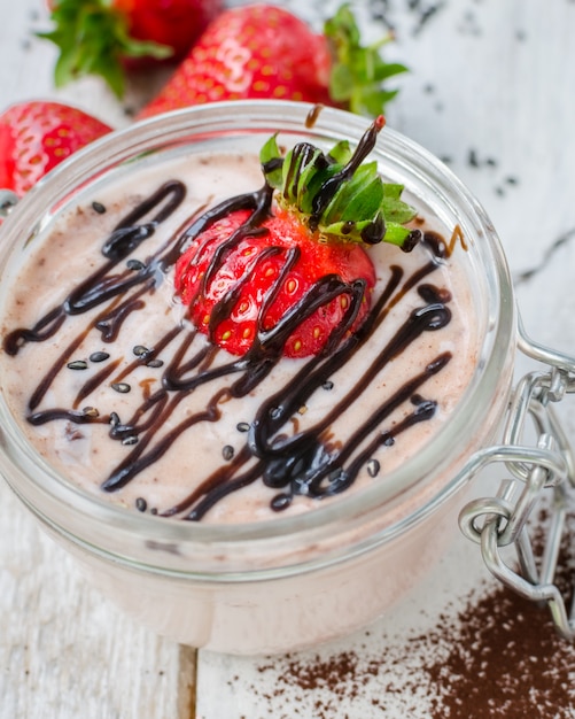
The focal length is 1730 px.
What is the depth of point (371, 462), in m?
0.287
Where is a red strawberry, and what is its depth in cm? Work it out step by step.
Location: (294, 253)
Endpoints: (207, 333), (381, 126)
Apparent span = sqrt((381 - 207)^2 + (333 - 126)^2) = 270 px
Real span ≈ 4.6 cm
Distance = focal length * real span / apparent span = 1730 * 4.6 / 270 = 29.5 cm
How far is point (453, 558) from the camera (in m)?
0.345
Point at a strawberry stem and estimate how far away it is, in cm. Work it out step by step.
Location: (340, 191)
Endpoints: (261, 152), (412, 231)
Apparent span = sqrt((412 - 261)^2 + (231 - 152)^2) = 170 px
Real span ≈ 2.9 cm
Distance = focal length * real span / apparent span = 1730 * 2.9 / 170 = 29.5 cm
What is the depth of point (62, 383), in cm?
30.1
